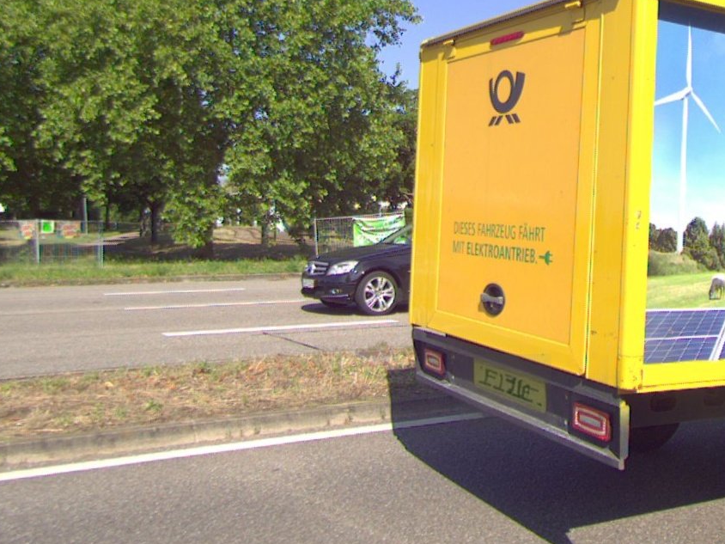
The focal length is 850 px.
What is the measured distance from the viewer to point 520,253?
2.80 m

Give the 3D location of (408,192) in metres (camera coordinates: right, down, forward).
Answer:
(0.15, -0.24, 2.58)

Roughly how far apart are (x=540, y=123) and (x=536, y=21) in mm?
327

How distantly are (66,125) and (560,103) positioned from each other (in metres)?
29.8

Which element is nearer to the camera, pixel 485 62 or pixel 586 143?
pixel 485 62

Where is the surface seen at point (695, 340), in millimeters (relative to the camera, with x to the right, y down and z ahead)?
(1279, 259, 3140)

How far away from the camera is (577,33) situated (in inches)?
112

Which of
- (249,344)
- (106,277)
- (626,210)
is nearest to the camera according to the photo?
(626,210)

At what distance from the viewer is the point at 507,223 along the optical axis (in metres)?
2.78

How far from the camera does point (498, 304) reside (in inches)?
109

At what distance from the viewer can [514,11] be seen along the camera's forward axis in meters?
2.71

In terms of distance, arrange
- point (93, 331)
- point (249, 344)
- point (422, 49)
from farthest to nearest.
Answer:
1. point (93, 331)
2. point (249, 344)
3. point (422, 49)

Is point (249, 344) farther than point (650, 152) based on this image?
Yes

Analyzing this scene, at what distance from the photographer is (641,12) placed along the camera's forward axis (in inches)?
115

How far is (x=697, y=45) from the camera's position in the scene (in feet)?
9.96

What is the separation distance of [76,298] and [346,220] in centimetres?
1275

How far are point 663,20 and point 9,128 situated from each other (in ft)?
108

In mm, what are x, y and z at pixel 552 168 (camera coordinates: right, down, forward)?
(658, -341, 2839)

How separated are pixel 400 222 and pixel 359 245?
0.20 metres

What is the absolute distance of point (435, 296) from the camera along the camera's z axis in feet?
8.86

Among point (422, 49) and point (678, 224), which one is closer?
point (422, 49)

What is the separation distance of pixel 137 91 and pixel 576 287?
27614 mm

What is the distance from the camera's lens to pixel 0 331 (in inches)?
403
